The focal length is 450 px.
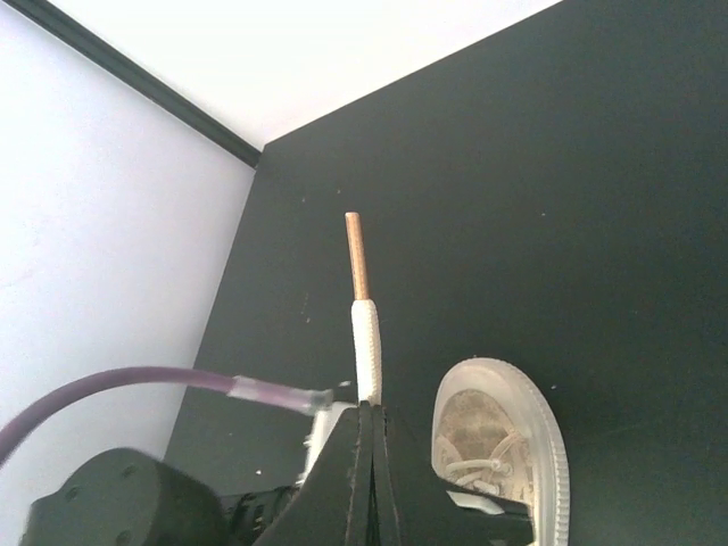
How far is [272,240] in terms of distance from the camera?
2.476ft

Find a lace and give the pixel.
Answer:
(364,341)

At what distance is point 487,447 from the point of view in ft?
1.15

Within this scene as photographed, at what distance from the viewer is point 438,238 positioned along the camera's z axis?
1.675ft

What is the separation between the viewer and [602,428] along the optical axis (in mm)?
330

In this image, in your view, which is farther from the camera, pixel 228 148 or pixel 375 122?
pixel 228 148

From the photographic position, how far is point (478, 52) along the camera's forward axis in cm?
58.8

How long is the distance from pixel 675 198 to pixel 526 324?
0.515 feet

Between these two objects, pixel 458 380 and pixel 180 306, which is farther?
pixel 180 306

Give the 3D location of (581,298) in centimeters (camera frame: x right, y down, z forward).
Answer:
(18.9, 2.1, 37.7)

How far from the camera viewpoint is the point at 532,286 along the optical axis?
41.2 cm

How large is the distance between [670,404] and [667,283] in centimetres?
9.1

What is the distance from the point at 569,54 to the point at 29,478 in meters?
0.92

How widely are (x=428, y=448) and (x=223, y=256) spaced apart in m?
0.64

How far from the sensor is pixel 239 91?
2.641ft

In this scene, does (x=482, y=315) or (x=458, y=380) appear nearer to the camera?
(x=458, y=380)

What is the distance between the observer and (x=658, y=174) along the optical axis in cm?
37.5

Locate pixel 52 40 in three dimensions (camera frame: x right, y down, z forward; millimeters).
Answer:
(-498, -380, 715)
